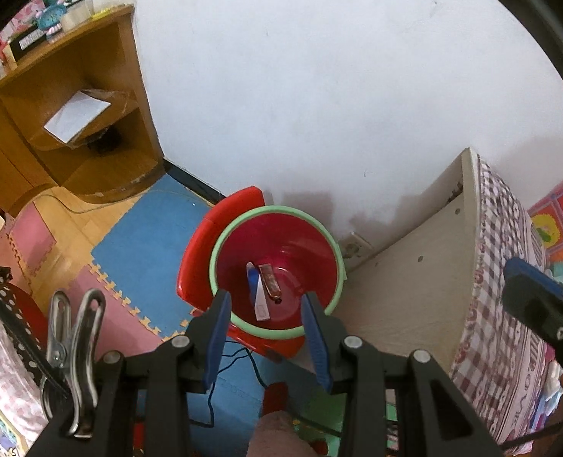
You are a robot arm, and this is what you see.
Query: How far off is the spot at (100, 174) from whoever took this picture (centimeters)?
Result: 82.5
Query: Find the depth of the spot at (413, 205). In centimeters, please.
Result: 44.5
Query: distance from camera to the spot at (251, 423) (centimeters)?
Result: 64.9
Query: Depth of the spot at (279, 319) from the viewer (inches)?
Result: 23.2
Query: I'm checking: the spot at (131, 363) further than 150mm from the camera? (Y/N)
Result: N
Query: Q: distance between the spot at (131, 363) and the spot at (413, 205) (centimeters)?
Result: 52.0
